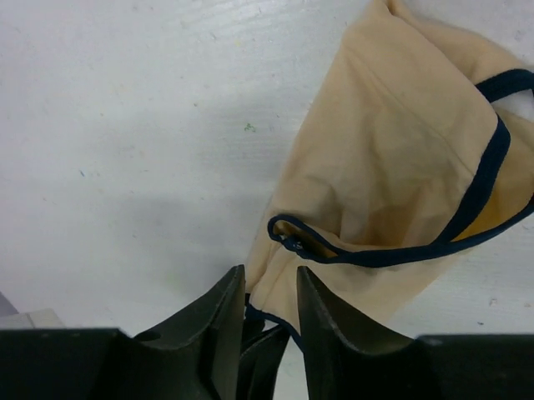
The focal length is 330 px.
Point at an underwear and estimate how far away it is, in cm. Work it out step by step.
Location: (400, 158)
Edges: (294, 144), (500, 232)
Apparent span = sqrt((500 - 294)^2 + (232 - 144)^2) = 224 px
True span ≈ 10.0 cm
Distance from the camera = focal length * true span / apparent span = 330 * 10.0 / 224 = 14.7 cm
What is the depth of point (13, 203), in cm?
32.5
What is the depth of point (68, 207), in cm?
28.7
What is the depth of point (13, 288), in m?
0.485
